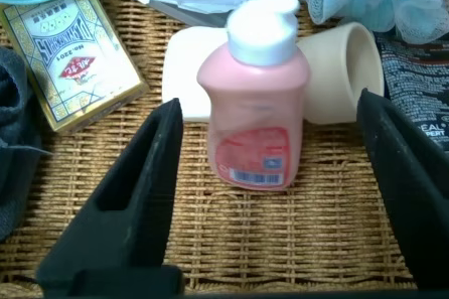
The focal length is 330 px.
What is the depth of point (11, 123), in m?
0.184
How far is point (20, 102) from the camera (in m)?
0.182
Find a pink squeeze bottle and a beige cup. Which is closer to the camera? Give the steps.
Pink squeeze bottle: pixel (255, 70), depth ≈ 13.8 cm
Beige cup: pixel (340, 50), depth ≈ 16.3 cm
Compare the depths: 13.8 < 16.3
Closer: pink squeeze bottle
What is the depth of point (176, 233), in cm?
20.5
